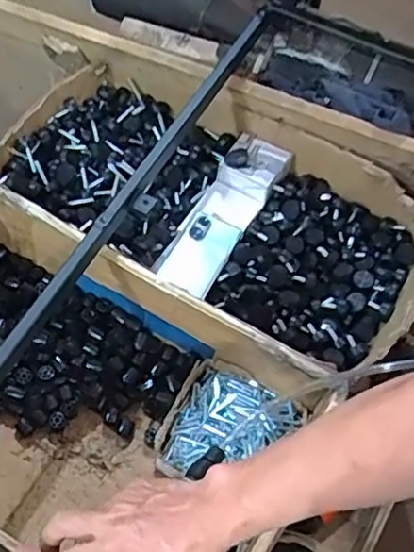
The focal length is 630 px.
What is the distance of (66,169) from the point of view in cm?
94.6

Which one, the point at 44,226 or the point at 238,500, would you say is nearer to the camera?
the point at 238,500

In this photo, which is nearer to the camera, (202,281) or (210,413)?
(210,413)

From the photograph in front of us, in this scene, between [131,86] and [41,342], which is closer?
[41,342]

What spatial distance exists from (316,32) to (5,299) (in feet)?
1.942

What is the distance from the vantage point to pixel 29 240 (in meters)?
0.832

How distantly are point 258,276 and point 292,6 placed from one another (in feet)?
1.330

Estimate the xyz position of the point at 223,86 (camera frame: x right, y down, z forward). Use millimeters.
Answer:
(20, -275, 963)

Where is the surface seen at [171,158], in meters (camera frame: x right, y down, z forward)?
(-0.058, -0.178, 0.988)

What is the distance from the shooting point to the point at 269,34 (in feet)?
3.317

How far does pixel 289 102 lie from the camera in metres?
0.939

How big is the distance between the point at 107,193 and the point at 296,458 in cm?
55.5

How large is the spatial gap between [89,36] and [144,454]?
0.626 meters

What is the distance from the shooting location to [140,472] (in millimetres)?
774

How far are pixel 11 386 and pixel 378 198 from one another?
574 millimetres

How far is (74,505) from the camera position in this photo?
753 millimetres

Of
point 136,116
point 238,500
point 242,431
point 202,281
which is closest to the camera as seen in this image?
point 238,500

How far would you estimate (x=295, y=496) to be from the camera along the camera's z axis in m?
0.490

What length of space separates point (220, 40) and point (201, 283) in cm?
44.4

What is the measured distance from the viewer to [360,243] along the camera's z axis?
36.71 inches

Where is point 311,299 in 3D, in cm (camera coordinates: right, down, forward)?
(14.0, 3.4, 88.5)

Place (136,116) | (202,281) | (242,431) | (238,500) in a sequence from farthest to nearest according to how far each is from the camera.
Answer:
(136,116) → (202,281) → (242,431) → (238,500)

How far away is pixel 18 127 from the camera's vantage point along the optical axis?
93.3cm
